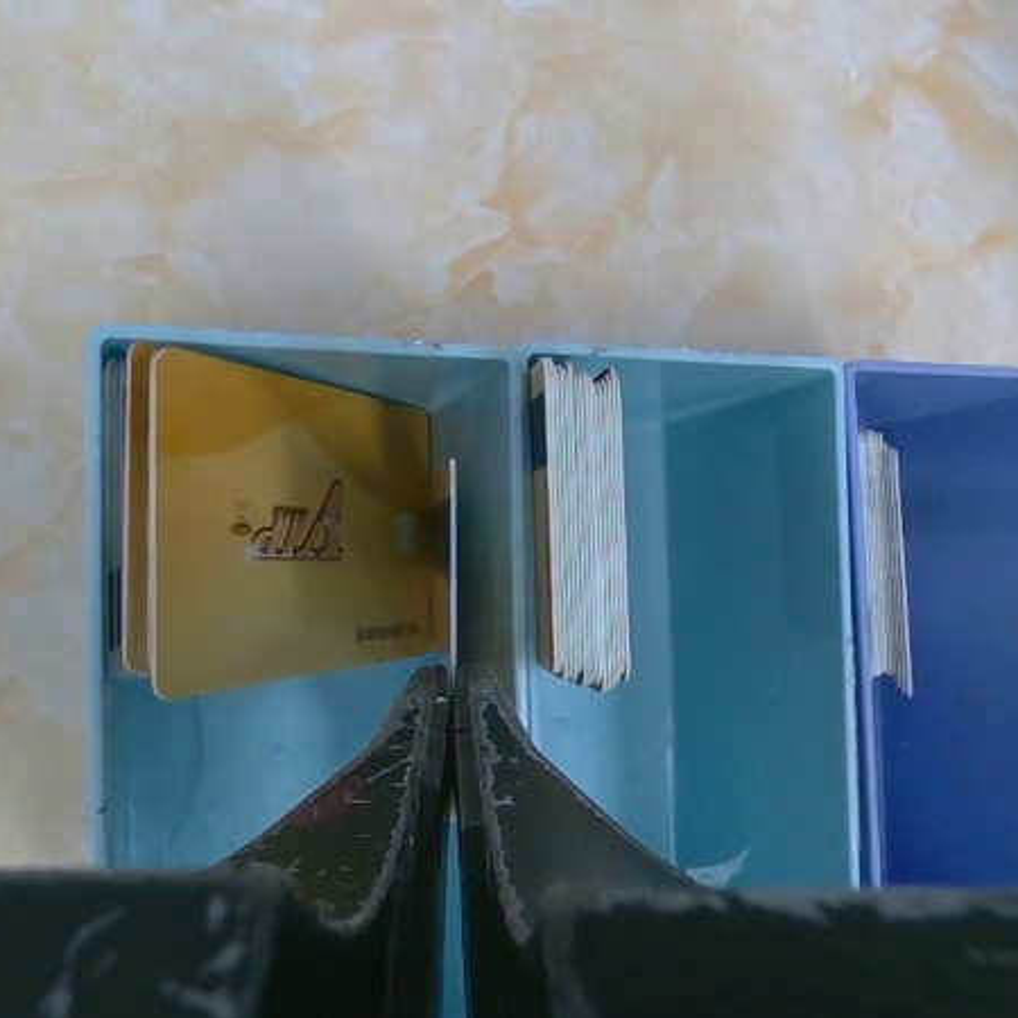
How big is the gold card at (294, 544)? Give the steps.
True size ≈ 5.4 cm
Edge pixels: (294, 378), (294, 675)
Apparent size = 675 − 378 = 297 px
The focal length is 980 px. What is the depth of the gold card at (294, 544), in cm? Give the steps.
Depth = focal length × true size ÷ apparent size = 980 × 5.4 ÷ 297 = 17.8 cm
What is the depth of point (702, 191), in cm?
28.1
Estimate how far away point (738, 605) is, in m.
0.238
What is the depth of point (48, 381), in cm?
21.8
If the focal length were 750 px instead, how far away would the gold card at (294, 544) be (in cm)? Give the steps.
Depth = focal length × true size ÷ apparent size = 750 × 5.4 ÷ 297 = 13.6 cm
